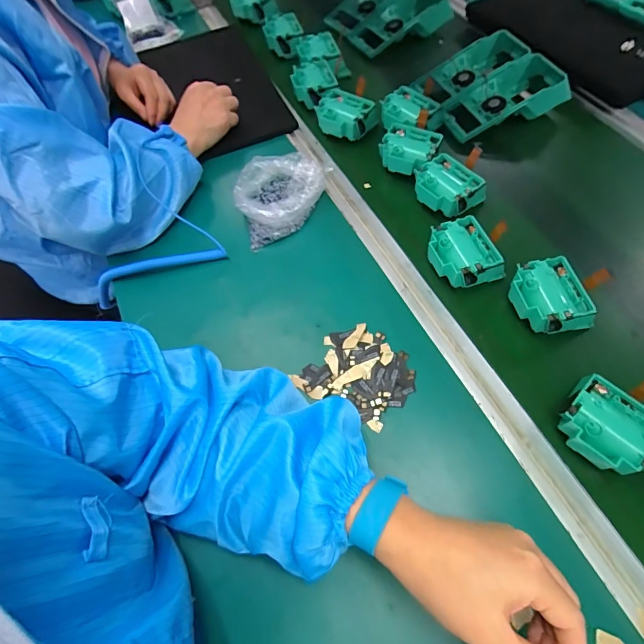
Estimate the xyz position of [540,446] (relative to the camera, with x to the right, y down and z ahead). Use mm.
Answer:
(206, 117, 346)

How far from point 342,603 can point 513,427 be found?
0.218m

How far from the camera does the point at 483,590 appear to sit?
21.9 centimetres

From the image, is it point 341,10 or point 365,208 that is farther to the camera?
point 341,10

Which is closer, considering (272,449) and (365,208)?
(272,449)

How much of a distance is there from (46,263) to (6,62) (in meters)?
0.268

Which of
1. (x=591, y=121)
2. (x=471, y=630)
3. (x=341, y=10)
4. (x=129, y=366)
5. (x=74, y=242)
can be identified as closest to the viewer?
(x=471, y=630)

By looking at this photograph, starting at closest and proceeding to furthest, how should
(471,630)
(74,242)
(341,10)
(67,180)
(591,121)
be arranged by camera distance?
1. (471,630)
2. (67,180)
3. (74,242)
4. (591,121)
5. (341,10)

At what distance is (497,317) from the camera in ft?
1.382

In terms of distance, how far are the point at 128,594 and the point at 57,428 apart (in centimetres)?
11.8

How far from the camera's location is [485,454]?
13.92 inches

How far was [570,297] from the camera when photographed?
39.0 centimetres

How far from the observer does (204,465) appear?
0.287 m

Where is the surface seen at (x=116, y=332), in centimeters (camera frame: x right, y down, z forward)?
(-15.2, 0.9, 29.1)

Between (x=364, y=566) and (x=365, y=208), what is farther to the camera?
(x=365, y=208)

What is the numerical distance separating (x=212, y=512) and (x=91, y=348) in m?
0.146

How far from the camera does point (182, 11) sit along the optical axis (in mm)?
841

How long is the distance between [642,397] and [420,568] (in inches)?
9.90

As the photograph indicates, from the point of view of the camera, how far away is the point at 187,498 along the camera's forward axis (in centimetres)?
28.5

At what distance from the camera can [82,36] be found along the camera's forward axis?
0.569 meters

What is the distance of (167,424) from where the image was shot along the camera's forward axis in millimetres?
272

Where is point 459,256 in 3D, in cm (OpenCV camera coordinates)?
(15.6, -7.2, 42.5)

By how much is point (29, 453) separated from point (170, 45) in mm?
840
